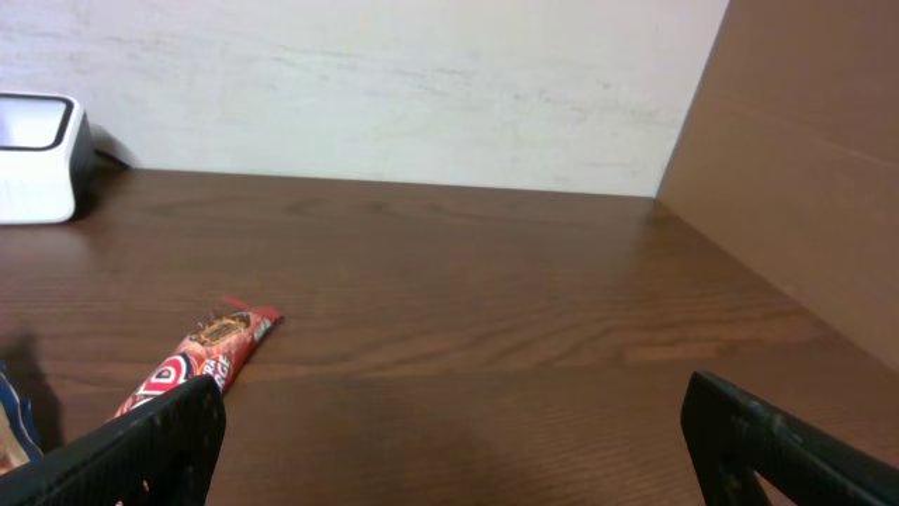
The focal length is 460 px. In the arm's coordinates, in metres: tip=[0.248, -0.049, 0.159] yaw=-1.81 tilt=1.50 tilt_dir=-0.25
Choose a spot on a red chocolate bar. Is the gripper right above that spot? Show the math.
Red chocolate bar: pixel (214, 352)
Where the gripper would land: below the picture
Gap right in the picture ~ -0.129 m
Gap up in the picture ~ 0.150 m
Picture right, in the arm's axes = (cos(yaw), sin(yaw)) = (cos(-1.81), sin(-1.81)) = (-0.237, -0.972)
Picture up, in the arm's axes = (-sin(yaw), cos(yaw)) = (0.972, -0.237)
Move = gap right * picture right + gap up * picture up = -0.129 * (-0.237, -0.972) + 0.150 * (0.972, -0.237) = (0.176, 0.090) m
Goal = tip + move = (0.248, -0.049) + (0.176, 0.090) = (0.424, 0.041) m
Distance to move = sqrt(0.176**2 + 0.090**2) = 0.198 m
Lined up (within 0.02 m)? 0.198 >= 0.02, so no
